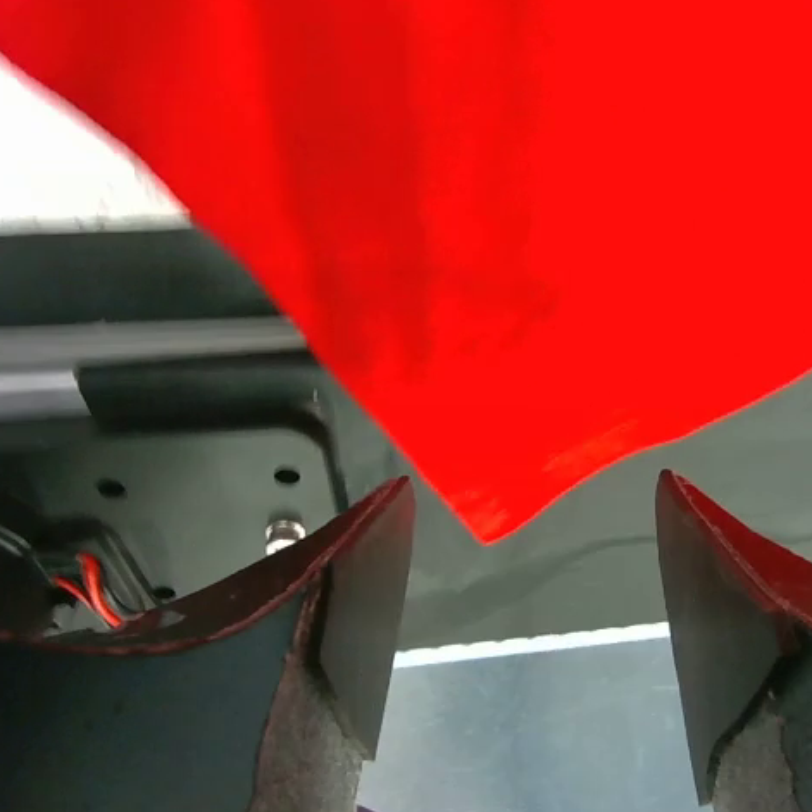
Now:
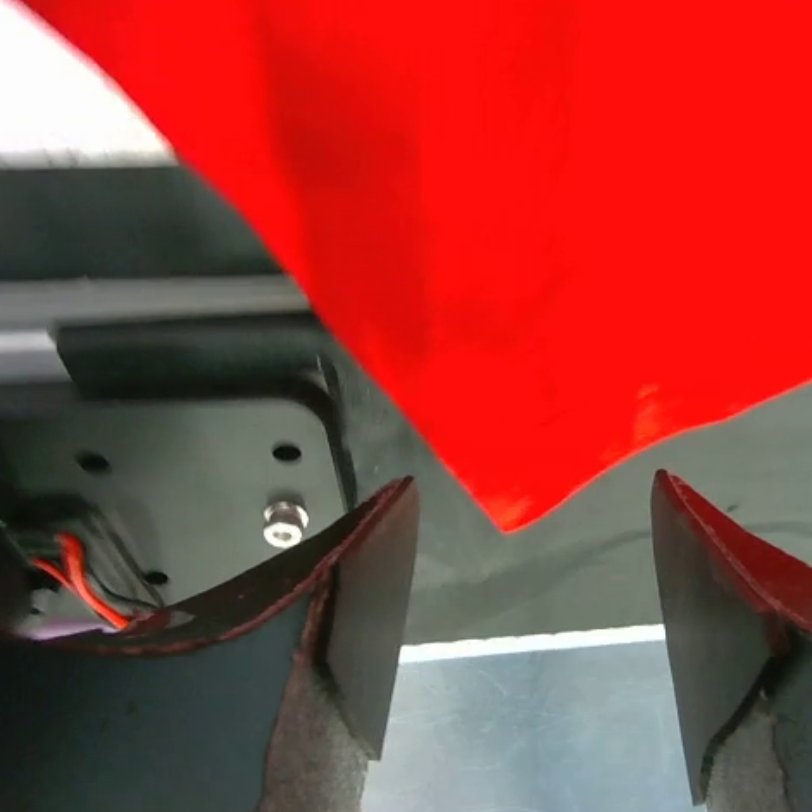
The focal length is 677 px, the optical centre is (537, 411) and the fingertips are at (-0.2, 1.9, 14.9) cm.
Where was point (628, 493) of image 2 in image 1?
[597, 505]
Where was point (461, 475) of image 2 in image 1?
[443, 491]
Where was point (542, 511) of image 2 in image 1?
[519, 521]
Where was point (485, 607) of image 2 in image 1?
[467, 614]
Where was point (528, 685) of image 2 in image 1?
[508, 687]
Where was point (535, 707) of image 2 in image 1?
[515, 709]
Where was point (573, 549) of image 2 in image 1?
[548, 557]
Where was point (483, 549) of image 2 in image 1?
[464, 558]
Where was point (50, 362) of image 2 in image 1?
[73, 399]
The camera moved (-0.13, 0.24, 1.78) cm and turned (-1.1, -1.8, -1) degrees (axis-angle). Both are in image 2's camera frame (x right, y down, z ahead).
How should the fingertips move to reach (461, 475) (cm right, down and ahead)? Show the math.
Match in image 1: (443, 491)
Lens distortion: small
With the camera's turn undone = (443, 491) rotated by (1.1, 1.8, 1) degrees = (464, 476)
Shift in x = 464 − 461 = 3 px, too small to triangulate
Depth by eye ≈ 16.3 cm
Right of the camera = (x − centre x) × depth / focal length = (461 − 537) × 16.3 / 677 = -1.8 cm
Down from the camera = (y − centre y) × depth / focal length = (475 − 411) × 16.3 / 677 = 1.5 cm
From the fingertips = (right, down, depth) − fingertips = (-1.8, 1.5, 16.3) − (-0.2, 1.9, 14.9) = (-1.6, -0.4, 1.4) cm
Between the fingers? maybe
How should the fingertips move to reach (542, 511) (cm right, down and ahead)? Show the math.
Match in image 1: (519, 521)
Lens distortion: small
With the camera's turn undone = (519, 521) rotated by (1.1, 1.8, 1) degrees = (538, 508)
Shift in x = 538 − 542 = -4 px, too small to triangulate
Depth by eye ≈ 17.3 cm
Right of the camera = (x − centre x) × depth / focal length = (542 − 537) × 17.3 / 677 = 0.1 cm
Down from the camera = (y − centre y) × depth / focal length = (511 − 411) × 17.3 / 677 = 2.6 cm
From the fingertips = (right, down, depth) − fingertips = (0.1, 2.6, 17.3) − (-0.2, 1.9, 14.9) = (0.3, 0.7, 2.4) cm
Between the fingers? no
